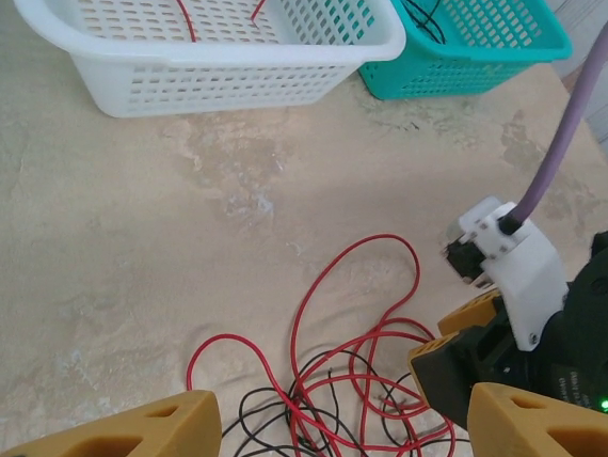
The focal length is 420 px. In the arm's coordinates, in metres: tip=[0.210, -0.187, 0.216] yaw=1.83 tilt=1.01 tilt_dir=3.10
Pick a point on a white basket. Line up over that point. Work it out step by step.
White basket: at (141, 65)
Where the gripper would land: (199, 445)
Offset right in the picture ~ -0.079 m
Offset up in the picture ~ 0.197 m
Picture right, in the arm's axes = (cos(yaw), sin(yaw)) = (cos(1.83), sin(1.83)) = (-0.256, 0.967)
Picture up, in the arm's axes = (-sin(yaw), cos(yaw)) = (-0.967, -0.256)
Move = offset right * picture right + offset up * picture up = -0.079 * (-0.256, 0.967) + 0.197 * (-0.967, -0.256) = (-0.170, -0.127) m
Goal = tip + move = (0.210, -0.187) + (-0.170, -0.127) = (0.040, -0.314) m
Length of the move = sqrt((-0.170)**2 + (-0.127)**2) = 0.212 m
Lined up to begin with (within 0.02 m)? 0.212 >= 0.02, so no
